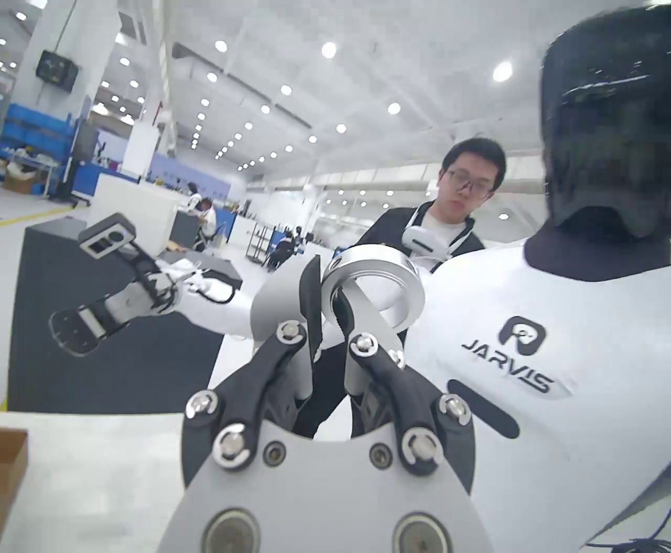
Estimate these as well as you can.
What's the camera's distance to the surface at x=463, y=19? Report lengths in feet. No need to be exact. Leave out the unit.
9
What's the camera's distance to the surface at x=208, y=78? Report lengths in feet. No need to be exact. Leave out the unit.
19
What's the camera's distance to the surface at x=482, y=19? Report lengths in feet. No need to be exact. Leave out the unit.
9
